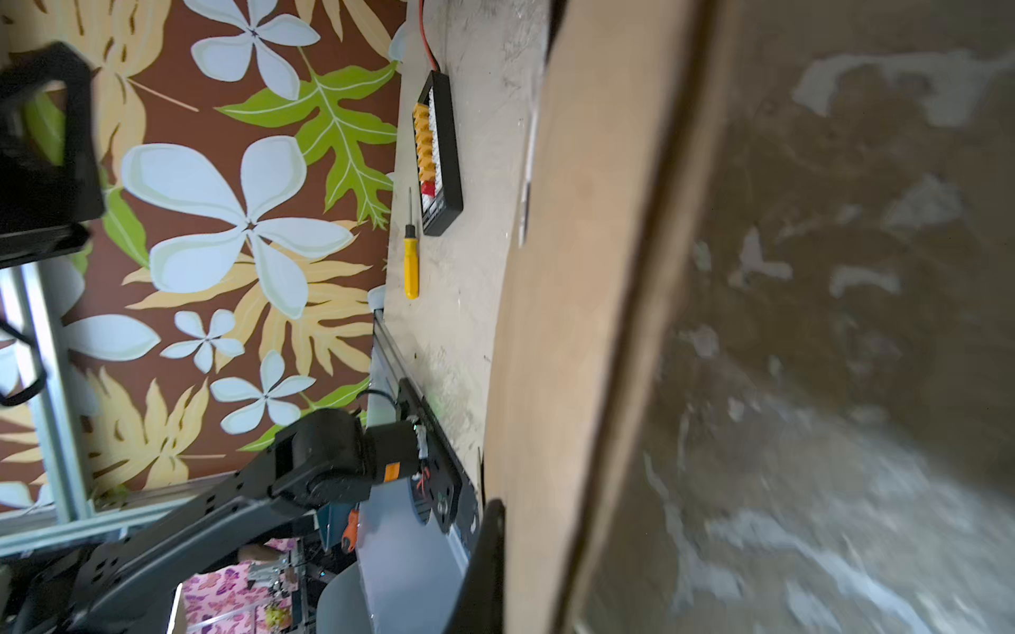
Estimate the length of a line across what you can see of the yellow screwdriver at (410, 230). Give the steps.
True size: about 14.0 cm
Edge pixels: (410, 187), (411, 299)
Apparent size = sqrt((411 - 410)^2 + (299 - 187)^2) = 112 px
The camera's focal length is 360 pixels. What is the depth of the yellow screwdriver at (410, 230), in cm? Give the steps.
Distance from the camera = focal length * true size / apparent size = 360 * 14.0 / 112 = 45.0 cm
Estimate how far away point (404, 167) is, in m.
0.501
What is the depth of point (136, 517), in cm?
54.5
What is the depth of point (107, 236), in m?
0.450
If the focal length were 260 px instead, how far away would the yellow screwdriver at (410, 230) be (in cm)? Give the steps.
Distance from the camera = focal length * true size / apparent size = 260 * 14.0 / 112 = 32.5 cm
